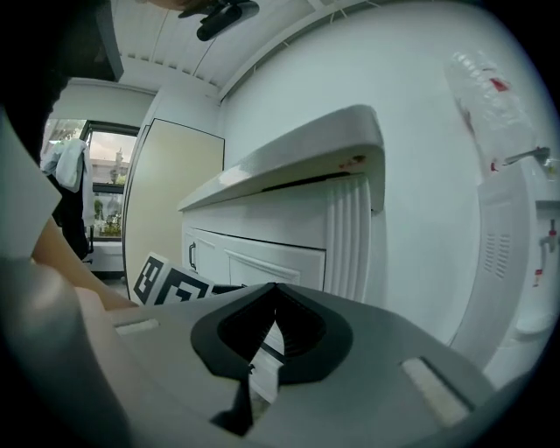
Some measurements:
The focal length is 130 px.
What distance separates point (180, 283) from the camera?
12.5 cm.
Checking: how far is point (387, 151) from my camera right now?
42.5 cm.
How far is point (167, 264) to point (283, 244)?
16.6 cm.
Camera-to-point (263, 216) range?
24.5 cm.
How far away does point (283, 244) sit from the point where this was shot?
21.7 cm.
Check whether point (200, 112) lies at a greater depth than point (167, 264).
Yes.
